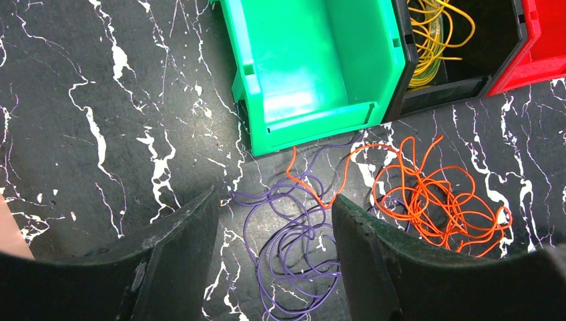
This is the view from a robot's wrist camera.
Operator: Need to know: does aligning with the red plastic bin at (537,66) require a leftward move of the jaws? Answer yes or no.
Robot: no
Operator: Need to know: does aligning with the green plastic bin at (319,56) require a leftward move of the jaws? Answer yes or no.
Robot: no
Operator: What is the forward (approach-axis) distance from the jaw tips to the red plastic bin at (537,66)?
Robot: 0.173 metres
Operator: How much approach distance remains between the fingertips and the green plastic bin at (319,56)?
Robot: 0.175 metres
